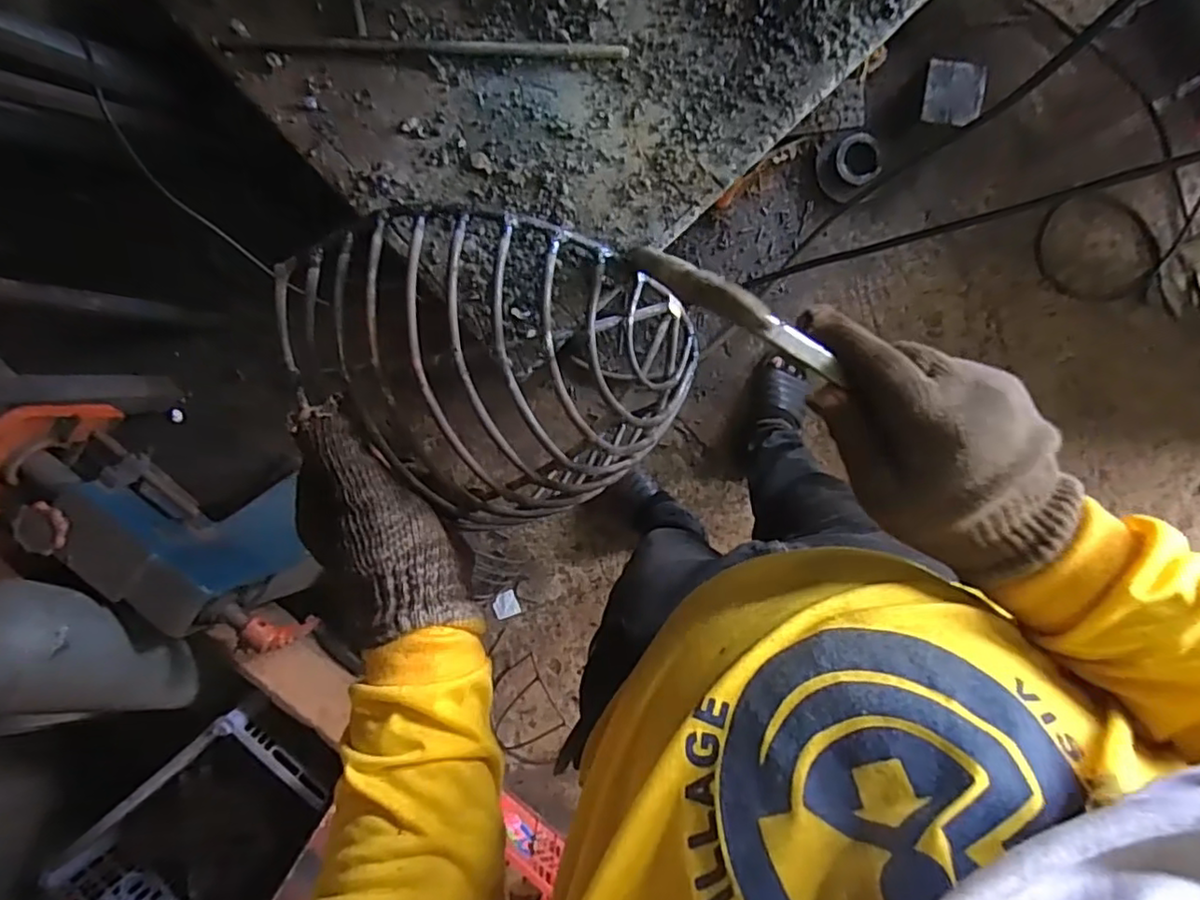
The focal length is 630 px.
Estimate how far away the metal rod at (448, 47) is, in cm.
31.3
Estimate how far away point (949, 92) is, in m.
1.05
